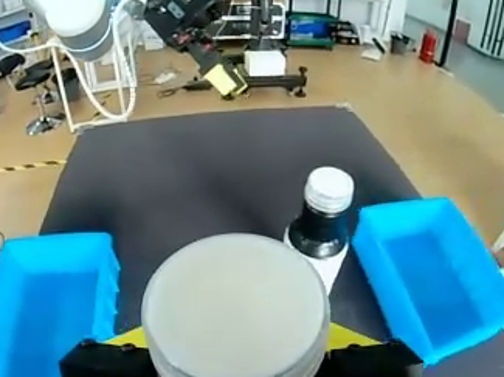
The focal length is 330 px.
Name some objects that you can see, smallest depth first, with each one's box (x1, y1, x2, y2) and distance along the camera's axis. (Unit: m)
white box: [245, 50, 287, 78], 2.460 m
red fire extinguisher: [419, 31, 439, 64], 3.537 m

